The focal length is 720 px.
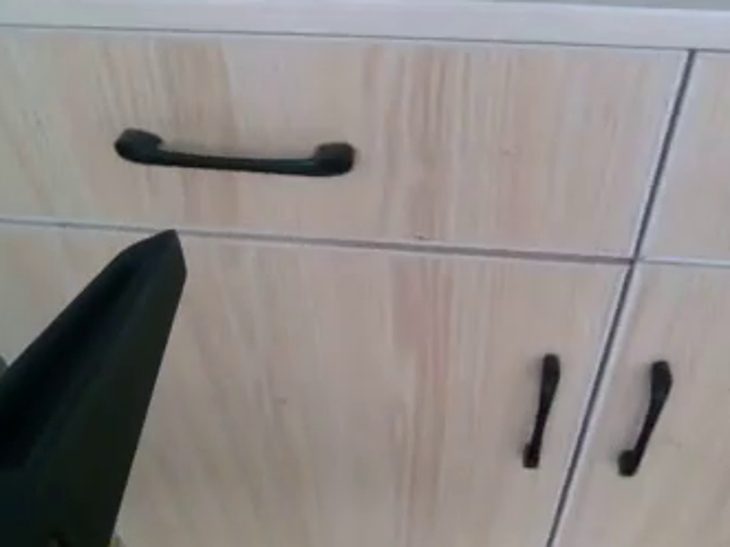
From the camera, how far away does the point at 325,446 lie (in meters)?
0.57

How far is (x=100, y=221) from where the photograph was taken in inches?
16.20

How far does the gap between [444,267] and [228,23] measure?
0.17 meters

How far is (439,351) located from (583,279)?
0.359 feet

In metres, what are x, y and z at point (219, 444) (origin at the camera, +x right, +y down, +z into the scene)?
(-0.118, 0.140, 0.596)

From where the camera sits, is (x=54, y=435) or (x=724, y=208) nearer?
(x=54, y=435)

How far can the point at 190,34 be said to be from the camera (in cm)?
31.3

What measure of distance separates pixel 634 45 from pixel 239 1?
0.535ft

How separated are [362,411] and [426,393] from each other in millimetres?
56

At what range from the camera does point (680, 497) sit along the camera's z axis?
564 millimetres

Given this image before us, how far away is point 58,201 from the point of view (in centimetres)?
40.4

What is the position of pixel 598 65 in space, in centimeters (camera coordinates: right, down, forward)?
(9.8, -8.7, 29.5)

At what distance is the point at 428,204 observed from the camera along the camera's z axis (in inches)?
14.36

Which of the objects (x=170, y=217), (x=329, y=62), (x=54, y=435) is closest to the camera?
(x=54, y=435)

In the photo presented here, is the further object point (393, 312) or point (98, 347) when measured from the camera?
point (393, 312)

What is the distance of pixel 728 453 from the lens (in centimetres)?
50.9

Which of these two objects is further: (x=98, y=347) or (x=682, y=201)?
(x=682, y=201)

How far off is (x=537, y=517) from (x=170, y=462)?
32.4 cm

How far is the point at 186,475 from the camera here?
0.66 m

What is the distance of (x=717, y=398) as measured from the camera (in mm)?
458

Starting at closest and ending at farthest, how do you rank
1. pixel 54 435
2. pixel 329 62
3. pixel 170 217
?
pixel 54 435 < pixel 329 62 < pixel 170 217

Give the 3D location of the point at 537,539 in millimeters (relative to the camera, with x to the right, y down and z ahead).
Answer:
(160, 248, 656)

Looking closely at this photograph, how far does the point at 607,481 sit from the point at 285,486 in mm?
276
